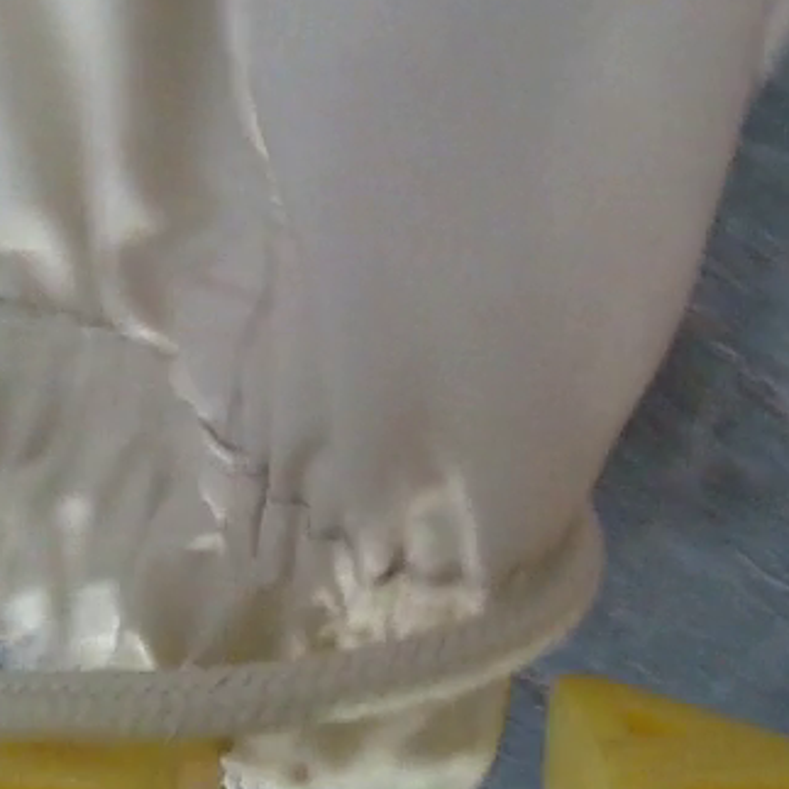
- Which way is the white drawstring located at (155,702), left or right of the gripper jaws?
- left
